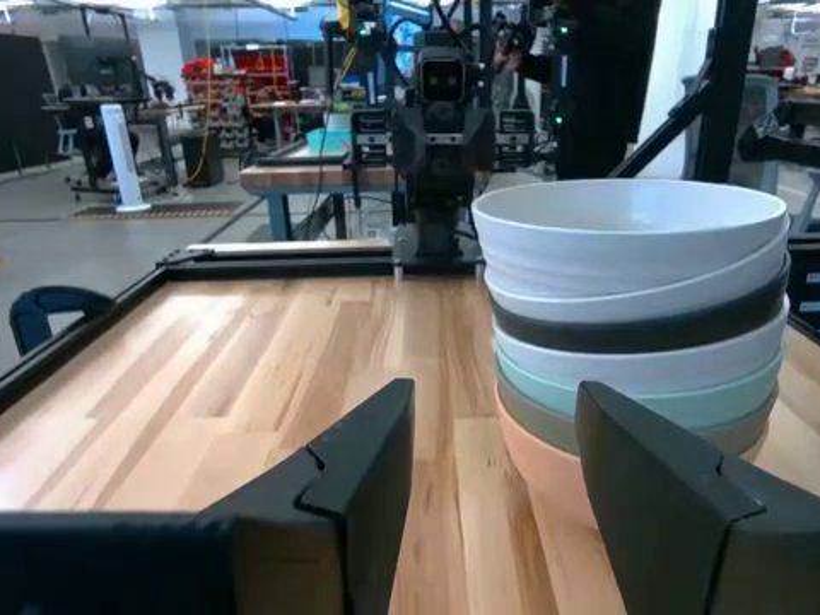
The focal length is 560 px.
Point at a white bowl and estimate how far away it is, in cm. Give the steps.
Position in the image: (590, 238)
Endpoints: (482, 245), (781, 225)
Apparent span = sqrt((781 - 482)^2 + (245 - 225)^2) = 300 px
Actual span ≈ 12.9 cm
Depth = focal length * actual span / apparent span = 560 * 12.9 / 300 = 24.1 cm
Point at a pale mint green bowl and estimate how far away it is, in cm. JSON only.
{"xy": [702, 409], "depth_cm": 24.4}
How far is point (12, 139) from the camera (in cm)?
438.5
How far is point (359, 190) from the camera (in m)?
1.714
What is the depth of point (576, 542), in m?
0.314
